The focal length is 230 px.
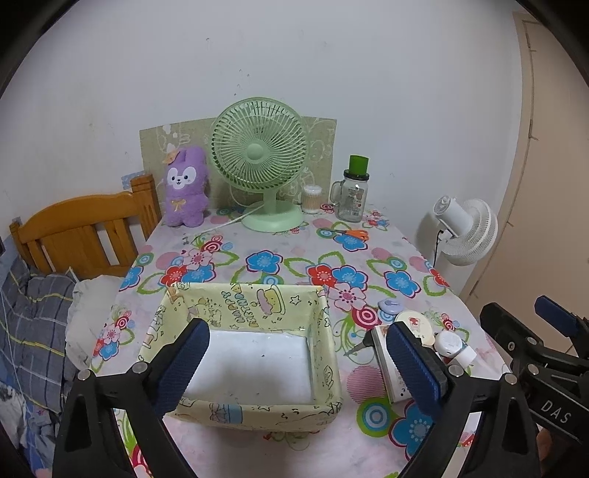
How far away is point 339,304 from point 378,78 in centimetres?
68.9

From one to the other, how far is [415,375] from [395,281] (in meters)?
0.40

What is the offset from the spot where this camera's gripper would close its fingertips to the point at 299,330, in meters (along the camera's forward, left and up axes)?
(0.175, -0.005, -0.067)

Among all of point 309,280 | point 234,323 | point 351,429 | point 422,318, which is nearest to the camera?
point 351,429

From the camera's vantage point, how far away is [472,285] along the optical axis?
3.740 feet

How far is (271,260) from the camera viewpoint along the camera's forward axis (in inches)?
18.75

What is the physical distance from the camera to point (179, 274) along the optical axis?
1.393ft

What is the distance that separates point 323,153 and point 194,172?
15.30 inches

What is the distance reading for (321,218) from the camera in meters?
0.65

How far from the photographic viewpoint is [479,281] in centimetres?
108.3

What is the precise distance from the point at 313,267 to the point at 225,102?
515 mm

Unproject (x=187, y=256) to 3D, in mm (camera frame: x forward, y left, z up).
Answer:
(474, 249, 0)

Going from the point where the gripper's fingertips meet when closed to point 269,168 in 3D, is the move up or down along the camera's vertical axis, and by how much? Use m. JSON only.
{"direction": "up", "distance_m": 0.220}

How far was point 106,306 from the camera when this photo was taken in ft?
1.25

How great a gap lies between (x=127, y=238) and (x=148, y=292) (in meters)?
0.42

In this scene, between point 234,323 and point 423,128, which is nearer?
point 234,323

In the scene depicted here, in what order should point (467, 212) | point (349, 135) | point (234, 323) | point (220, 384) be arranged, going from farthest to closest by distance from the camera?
1. point (467, 212)
2. point (349, 135)
3. point (234, 323)
4. point (220, 384)

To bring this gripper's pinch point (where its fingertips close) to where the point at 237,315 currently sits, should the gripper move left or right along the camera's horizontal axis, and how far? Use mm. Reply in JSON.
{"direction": "left", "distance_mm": 79}

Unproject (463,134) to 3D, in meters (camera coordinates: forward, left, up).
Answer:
(0.652, -0.703, 0.517)

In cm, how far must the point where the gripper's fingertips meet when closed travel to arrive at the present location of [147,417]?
9.9

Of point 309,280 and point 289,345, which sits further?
point 309,280

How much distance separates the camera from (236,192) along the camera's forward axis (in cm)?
67.3

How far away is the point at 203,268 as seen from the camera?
0.44 meters

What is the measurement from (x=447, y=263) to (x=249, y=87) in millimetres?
1271

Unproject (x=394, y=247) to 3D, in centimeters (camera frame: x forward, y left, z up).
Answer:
(54.5, -25.3, 2.5)

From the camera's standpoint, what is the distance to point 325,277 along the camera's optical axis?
1.451ft

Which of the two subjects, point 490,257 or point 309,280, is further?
point 490,257
